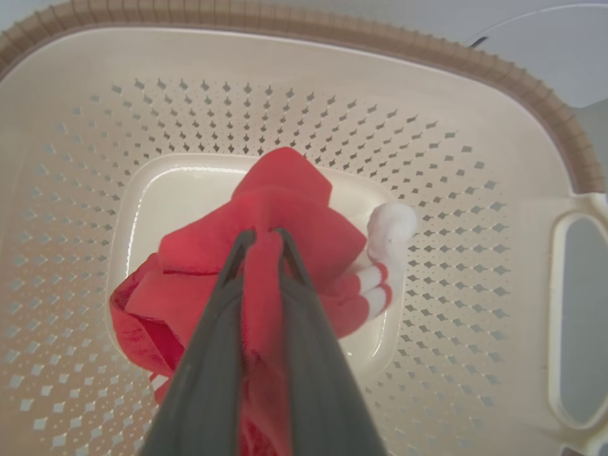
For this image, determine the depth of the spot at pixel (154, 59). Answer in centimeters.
about 16.2 cm
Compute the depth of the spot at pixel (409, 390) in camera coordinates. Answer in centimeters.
about 24.1 cm
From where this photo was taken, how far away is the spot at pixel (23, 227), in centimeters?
about 15.6 cm
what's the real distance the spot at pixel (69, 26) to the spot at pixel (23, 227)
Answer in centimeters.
about 11.0 cm
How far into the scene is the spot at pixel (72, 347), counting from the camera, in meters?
about 0.194 m
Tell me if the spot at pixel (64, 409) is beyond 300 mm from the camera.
no
